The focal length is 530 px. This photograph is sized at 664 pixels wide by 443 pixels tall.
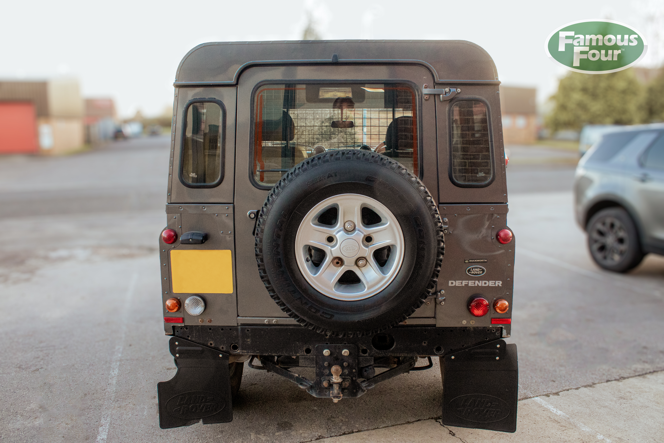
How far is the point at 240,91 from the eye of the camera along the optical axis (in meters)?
3.21

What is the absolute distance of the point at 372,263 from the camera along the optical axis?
2855 mm

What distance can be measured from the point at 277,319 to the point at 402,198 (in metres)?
1.12

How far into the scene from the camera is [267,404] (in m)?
3.87

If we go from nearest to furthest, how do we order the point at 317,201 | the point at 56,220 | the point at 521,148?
the point at 317,201 < the point at 56,220 < the point at 521,148

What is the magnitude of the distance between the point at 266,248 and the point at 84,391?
232cm

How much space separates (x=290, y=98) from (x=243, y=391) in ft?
7.40

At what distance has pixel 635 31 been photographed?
4.63 metres

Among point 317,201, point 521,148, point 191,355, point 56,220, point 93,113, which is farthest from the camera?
point 93,113

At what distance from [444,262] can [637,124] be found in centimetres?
3867

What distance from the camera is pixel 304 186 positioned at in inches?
109

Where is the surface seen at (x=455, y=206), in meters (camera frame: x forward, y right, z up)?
(3.20, 0.74, 0.09)

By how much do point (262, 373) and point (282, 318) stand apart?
1.35m

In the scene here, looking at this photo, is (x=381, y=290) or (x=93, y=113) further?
(x=93, y=113)

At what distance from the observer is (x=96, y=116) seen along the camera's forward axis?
250 ft

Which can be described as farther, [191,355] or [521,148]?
[521,148]

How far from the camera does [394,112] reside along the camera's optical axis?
3.21 metres

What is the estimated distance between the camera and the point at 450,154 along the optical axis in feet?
10.5

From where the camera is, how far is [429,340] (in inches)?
129

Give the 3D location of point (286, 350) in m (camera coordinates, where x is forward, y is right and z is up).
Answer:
(3.28, -0.28, -0.79)

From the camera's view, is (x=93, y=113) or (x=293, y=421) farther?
(x=93, y=113)

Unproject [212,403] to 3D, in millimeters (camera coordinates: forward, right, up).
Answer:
(3348, -753, -1141)

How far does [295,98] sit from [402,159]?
743mm
